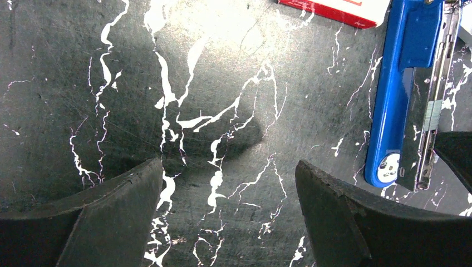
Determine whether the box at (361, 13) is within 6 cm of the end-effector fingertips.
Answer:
no
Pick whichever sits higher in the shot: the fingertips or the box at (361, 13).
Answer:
In the shot, the box at (361, 13) appears higher than the fingertips.
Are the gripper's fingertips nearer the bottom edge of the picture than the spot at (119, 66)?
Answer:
Yes.
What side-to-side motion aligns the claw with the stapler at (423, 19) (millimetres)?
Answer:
Measured sideways from the fingers, the position of the stapler at (423, 19) is 127 mm right.
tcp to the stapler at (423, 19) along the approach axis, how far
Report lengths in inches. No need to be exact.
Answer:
Measured along the approach axis, the fingertips are short of the stapler at (423, 19) by 3 in.
